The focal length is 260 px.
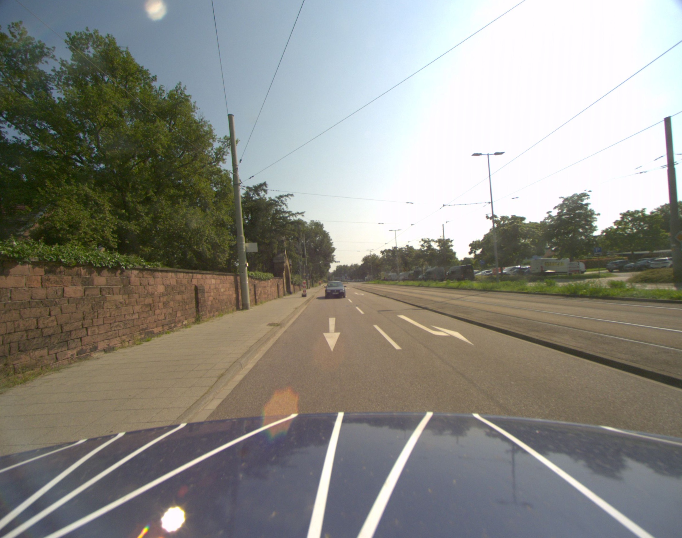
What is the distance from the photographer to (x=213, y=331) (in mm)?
8563

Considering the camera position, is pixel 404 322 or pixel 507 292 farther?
pixel 507 292

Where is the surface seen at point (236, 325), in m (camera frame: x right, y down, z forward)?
(-3.83, 2.09, 9.48)

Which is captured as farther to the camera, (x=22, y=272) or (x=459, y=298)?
(x=459, y=298)

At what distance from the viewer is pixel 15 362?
4.09 m

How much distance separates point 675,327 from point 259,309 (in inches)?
605

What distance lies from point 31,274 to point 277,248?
2626 centimetres

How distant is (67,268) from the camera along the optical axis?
494 cm

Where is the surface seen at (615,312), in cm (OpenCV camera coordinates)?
(898, 143, 851)

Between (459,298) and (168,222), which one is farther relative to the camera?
(168,222)

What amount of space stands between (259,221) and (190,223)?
10.4 metres

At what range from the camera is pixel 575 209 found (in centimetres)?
3005

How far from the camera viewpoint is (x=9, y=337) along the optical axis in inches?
160

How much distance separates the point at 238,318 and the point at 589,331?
38.4 ft

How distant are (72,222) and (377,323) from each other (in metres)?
14.9

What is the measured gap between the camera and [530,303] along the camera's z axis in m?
11.9

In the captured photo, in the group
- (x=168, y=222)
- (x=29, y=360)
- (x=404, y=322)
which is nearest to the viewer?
(x=29, y=360)

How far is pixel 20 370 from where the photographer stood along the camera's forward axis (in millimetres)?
4131

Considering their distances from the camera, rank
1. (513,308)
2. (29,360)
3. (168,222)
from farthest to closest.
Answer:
(168,222)
(513,308)
(29,360)

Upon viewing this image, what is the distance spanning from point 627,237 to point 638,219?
2865 mm

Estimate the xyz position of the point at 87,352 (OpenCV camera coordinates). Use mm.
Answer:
(-5198, 1724, 5305)

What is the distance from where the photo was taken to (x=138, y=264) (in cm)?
717

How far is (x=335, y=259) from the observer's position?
69036 millimetres
